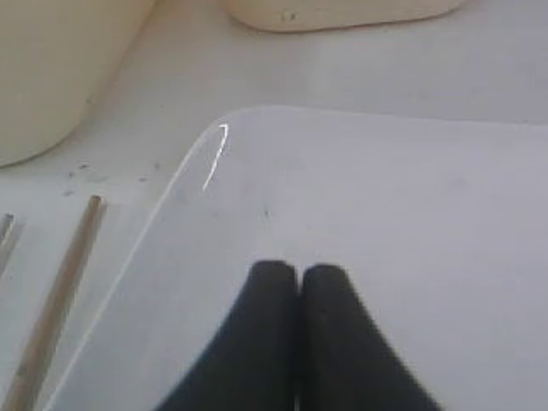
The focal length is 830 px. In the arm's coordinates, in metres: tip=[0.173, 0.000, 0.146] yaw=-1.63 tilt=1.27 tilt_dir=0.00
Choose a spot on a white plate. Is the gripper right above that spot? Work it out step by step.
White plate: pixel (520, 266)
Going straight down, the gripper lands: below the image
Error right in the image: about 0.061 m
Error up in the image: about 0.135 m
Image right, in the arm's axes = (cos(yaw), sin(yaw)) = (cos(-1.63), sin(-1.63)) = (-0.059, -0.998)
Image up, in the arm's axes = (-sin(yaw), cos(yaw)) = (0.998, -0.059)
Move = error right * image right + error up * image up = 0.061 * (-0.059, -0.998) + 0.135 * (0.998, -0.059) = (0.131, -0.069) m
Target = tip + move = (0.173, 0.000) + (0.131, -0.069) = (0.304, -0.069) m
Length of the move = sqrt(0.131^2 + (-0.069)^2) = 0.148 m
Lined up (within 0.02 m)? 0.148 >= 0.02, so no
